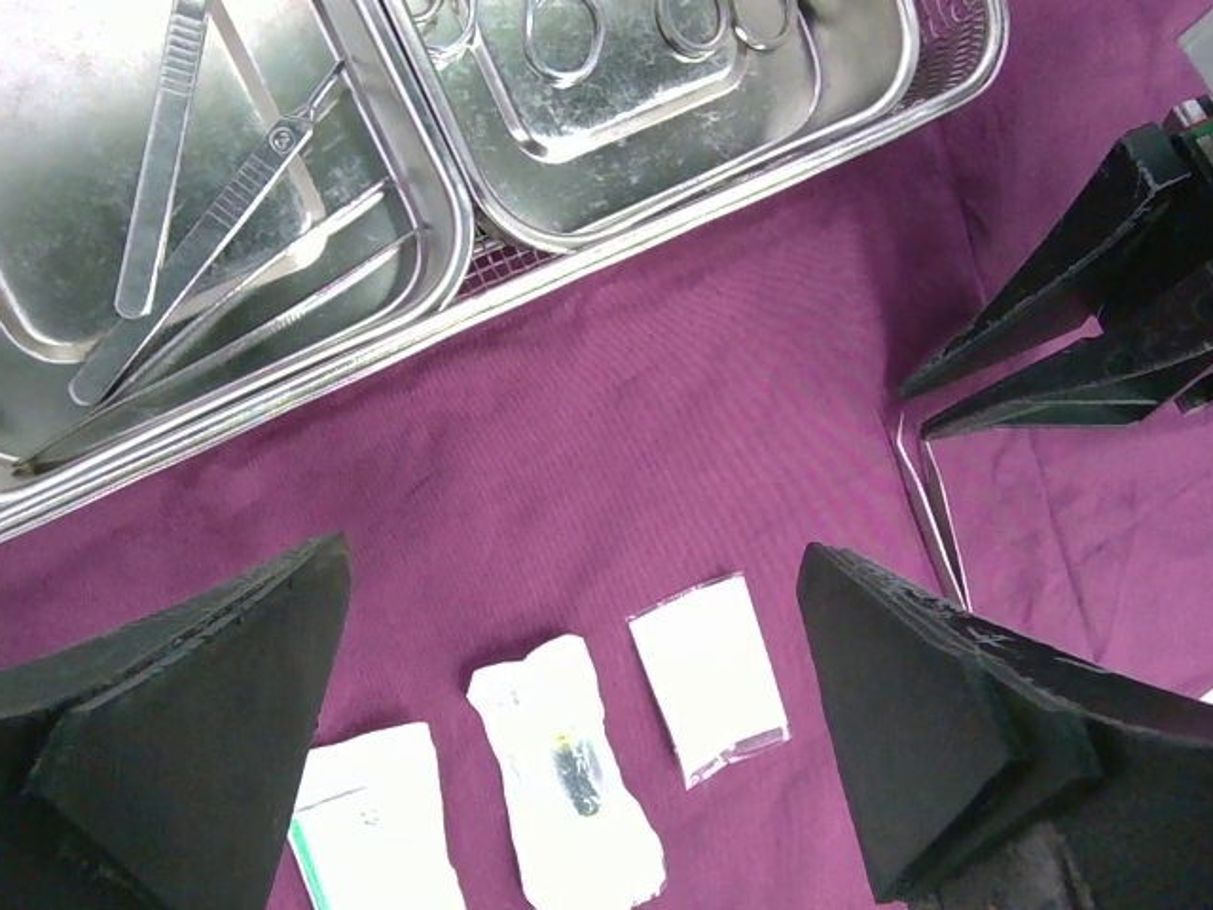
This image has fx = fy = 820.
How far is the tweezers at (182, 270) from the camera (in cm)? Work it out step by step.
True size ≈ 12.6 cm
Edges: (78, 401), (344, 70)
Apparent size = √((344 − 78)² + (401 − 70)²) = 425 px
Depth = focal length × true size / apparent size = 820 × 12.6 / 425 = 24.3 cm
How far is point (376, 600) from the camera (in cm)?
27.1
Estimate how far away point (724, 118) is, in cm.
29.0
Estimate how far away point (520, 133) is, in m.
0.267
